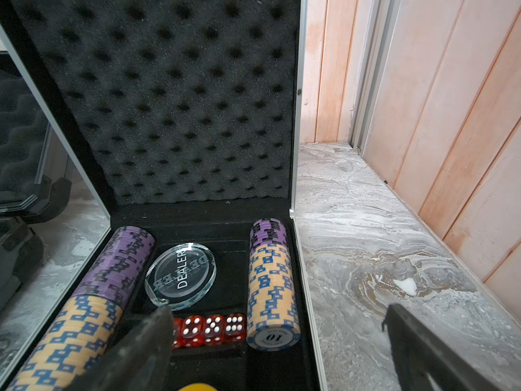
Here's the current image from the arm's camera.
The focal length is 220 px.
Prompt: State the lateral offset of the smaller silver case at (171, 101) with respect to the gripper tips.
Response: Left: 9.8 cm

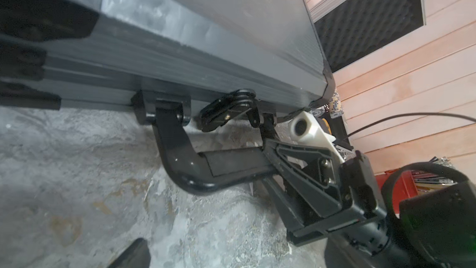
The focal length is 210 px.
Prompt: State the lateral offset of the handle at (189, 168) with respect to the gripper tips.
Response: Left: 2.9 cm

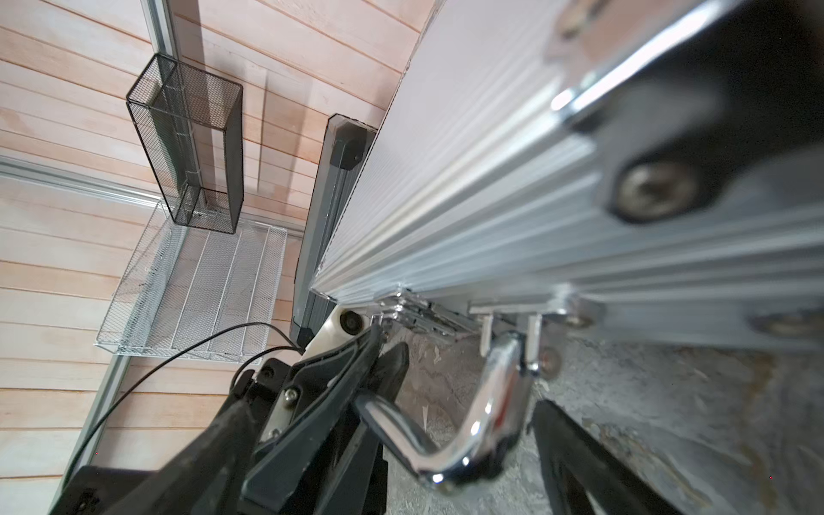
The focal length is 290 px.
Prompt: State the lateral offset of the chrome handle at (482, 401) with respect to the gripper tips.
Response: Right: 2.0 cm

